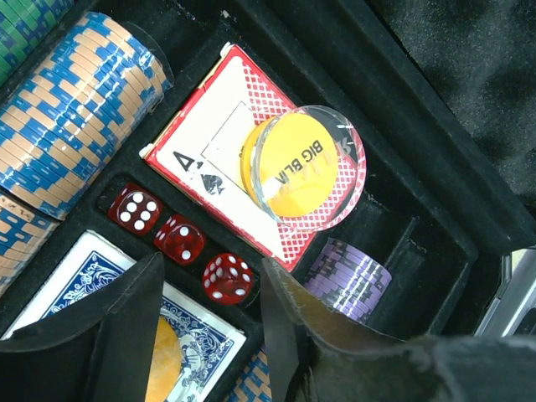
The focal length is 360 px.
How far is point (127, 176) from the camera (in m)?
0.151
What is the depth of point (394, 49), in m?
0.148
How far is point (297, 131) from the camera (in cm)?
16.5
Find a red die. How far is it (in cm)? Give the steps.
Position in the image: (228, 276)
Endpoints: (210, 297), (245, 262)
Size in the image = sqrt((245 - 210)**2 + (297 - 262)**2) = 49 px
Real size ~ 2.2 cm
Distance from the camera = focal length * real size / size in the image = 360 * 2.2 / 49 = 16.2 cm
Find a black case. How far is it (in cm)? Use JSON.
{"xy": [440, 213], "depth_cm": 19.7}
